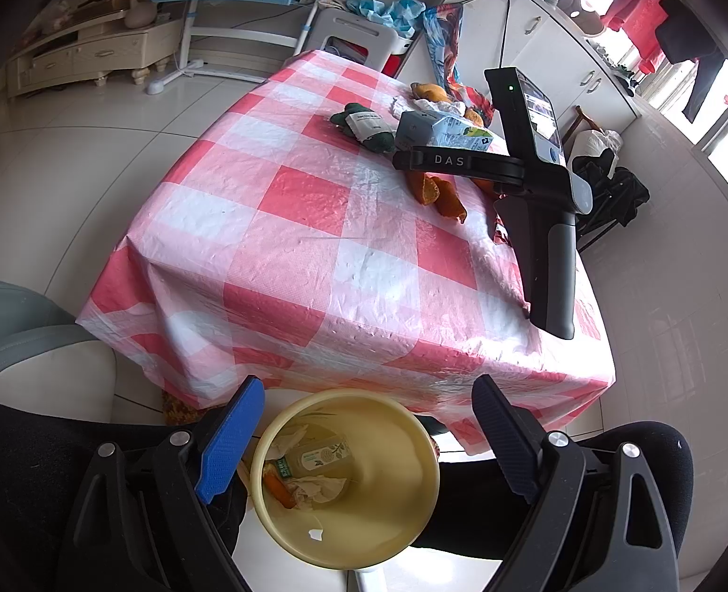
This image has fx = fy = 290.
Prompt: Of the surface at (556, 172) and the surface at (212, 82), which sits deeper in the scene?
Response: the surface at (212, 82)

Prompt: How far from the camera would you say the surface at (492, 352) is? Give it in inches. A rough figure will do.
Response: ~8 inches

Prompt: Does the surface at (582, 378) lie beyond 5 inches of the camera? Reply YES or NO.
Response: YES

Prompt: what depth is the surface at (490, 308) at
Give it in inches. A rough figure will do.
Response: ~9 inches

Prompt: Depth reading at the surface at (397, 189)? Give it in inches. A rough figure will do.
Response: ~10 inches

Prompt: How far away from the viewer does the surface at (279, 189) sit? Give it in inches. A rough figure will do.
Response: ~8 inches

